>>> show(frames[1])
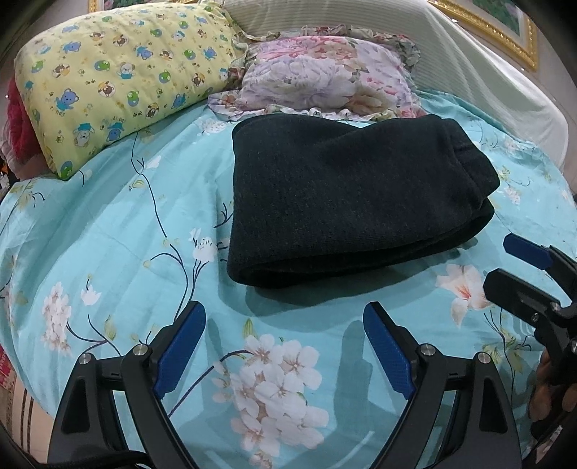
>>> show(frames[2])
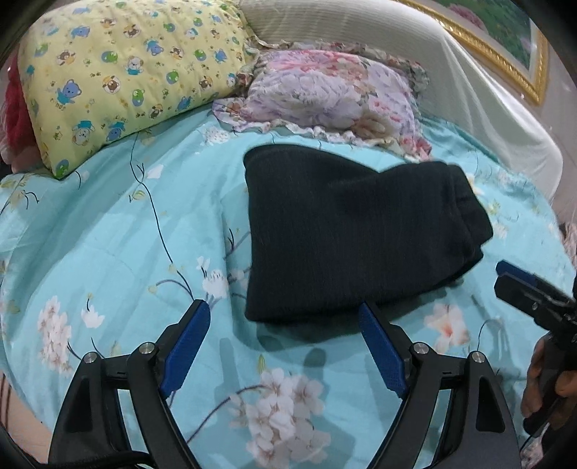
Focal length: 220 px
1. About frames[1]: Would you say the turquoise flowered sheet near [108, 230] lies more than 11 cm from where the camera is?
Yes
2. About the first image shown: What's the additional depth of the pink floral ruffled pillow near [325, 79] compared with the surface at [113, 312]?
21.7 cm
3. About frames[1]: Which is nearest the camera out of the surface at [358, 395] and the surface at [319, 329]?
The surface at [358, 395]
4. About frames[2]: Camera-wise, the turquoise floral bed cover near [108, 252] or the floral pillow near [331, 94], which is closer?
The turquoise floral bed cover
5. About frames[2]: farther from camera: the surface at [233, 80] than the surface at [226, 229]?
Yes
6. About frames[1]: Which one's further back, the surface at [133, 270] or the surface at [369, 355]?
The surface at [133, 270]
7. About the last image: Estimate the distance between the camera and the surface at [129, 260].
16.5 cm
